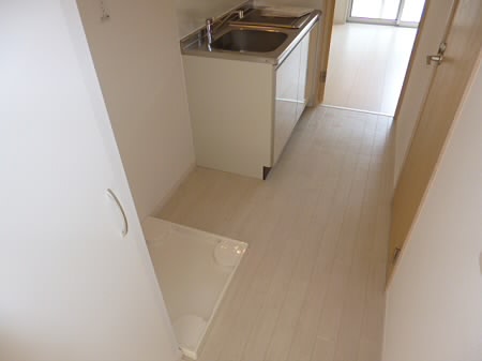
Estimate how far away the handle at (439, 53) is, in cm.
155.0
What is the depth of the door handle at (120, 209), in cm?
75.0
